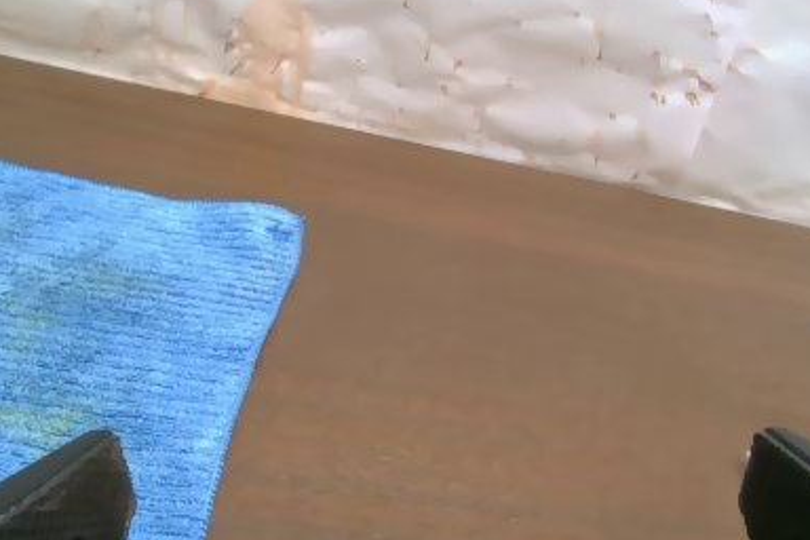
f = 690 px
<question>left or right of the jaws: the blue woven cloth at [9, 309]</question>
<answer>left</answer>
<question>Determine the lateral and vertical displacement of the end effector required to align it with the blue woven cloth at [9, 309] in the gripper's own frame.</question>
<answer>21.5 cm left, then 11.4 cm down</answer>
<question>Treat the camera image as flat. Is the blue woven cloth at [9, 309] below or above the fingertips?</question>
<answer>above</answer>
